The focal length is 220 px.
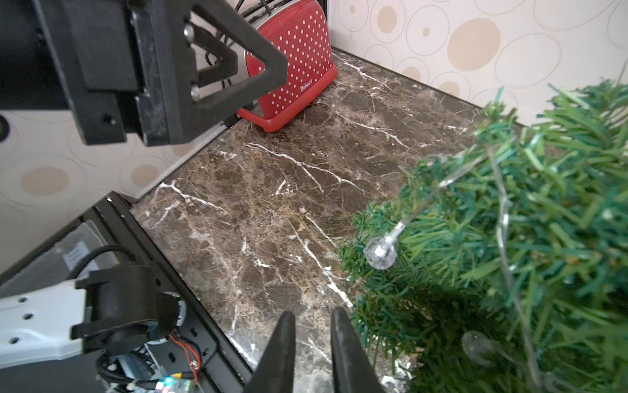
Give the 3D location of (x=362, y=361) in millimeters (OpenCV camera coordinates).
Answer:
(15, 46, 66)

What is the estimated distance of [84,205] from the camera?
46.7 cm

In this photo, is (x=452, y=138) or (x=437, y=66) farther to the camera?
(x=437, y=66)

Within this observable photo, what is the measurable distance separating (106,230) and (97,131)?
0.510 meters

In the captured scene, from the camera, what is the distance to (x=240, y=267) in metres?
0.397

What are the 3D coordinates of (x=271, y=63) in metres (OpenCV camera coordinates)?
(-0.024, -0.072, 0.129)

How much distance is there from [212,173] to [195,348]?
12.51 inches

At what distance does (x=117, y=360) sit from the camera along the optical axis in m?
0.338

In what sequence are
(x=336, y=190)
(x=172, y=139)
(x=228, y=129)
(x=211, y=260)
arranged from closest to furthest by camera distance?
(x=172, y=139)
(x=211, y=260)
(x=336, y=190)
(x=228, y=129)

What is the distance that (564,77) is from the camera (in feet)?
1.478

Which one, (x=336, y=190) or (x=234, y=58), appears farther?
(x=336, y=190)

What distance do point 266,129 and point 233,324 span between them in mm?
383

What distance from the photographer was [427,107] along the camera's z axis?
55.9cm

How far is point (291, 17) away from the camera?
17.61 inches

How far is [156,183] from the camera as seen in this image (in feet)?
1.806

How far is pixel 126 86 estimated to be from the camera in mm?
81

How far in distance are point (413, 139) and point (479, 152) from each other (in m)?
0.463

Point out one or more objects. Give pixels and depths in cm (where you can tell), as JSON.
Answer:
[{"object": "black rail", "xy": [171, 278], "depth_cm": 39.8}, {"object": "clear globe bulb", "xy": [379, 253]}]
